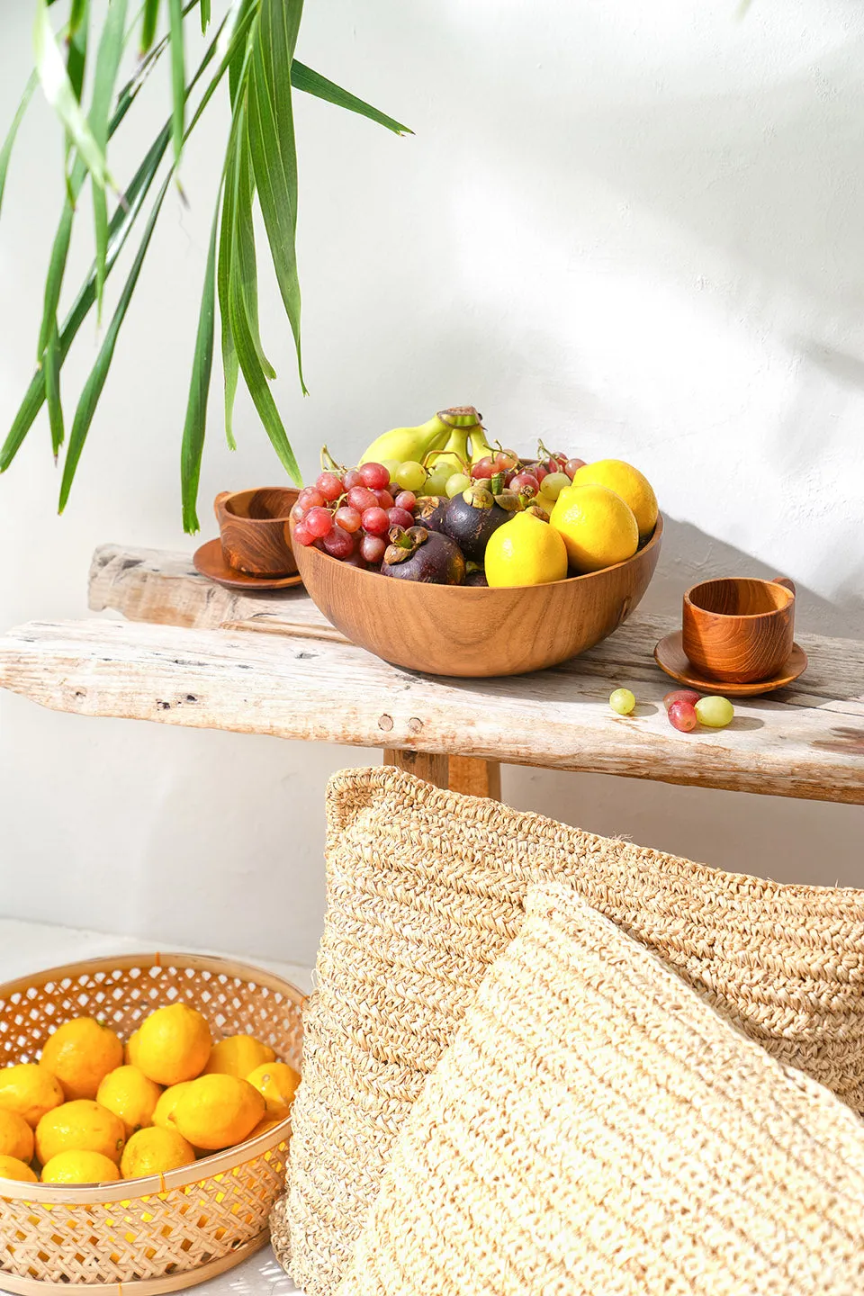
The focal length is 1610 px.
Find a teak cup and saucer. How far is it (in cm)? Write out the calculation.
Pixel: (734, 638)
Opposite edges: (655, 660), (794, 621)
Apparent size = sqrt((794 - 655)^2 + (660 - 621)^2) = 144 px
Physical size: about 11.5 cm
Distance from the camera = focal length * physical size / apparent size = 1610 * 11.5 / 144 = 128.6 cm
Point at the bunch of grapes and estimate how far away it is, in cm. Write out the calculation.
Pixel: (354, 512)
Opposite edges: (294, 530), (424, 480)
Apparent size = sqrt((424 - 294)^2 + (530 - 480)^2) = 139 px
Physical size: about 11.3 cm
Distance from the camera = focal length * physical size / apparent size = 1610 * 11.3 / 139 = 130.9 cm
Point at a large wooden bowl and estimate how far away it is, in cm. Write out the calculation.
Pixel: (475, 613)
Opposite edges: (325, 616), (636, 606)
Apparent size = sqrt((636 - 325)^2 + (616 - 606)^2) = 311 px
Physical size: about 24.6 cm
Distance from the camera = focal length * physical size / apparent size = 1610 * 24.6 / 311 = 127.4 cm
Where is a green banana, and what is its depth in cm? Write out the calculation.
Pixel: (409, 442)
Opposite edges: (360, 458), (451, 429)
Apparent size = sqrt((451 - 360)^2 + (458 - 429)^2) = 96 px
Physical size: about 8.3 cm
Distance from the camera = focal length * physical size / apparent size = 1610 * 8.3 / 96 = 139.2 cm
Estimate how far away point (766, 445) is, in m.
1.519
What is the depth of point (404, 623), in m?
1.273
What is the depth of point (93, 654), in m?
1.336
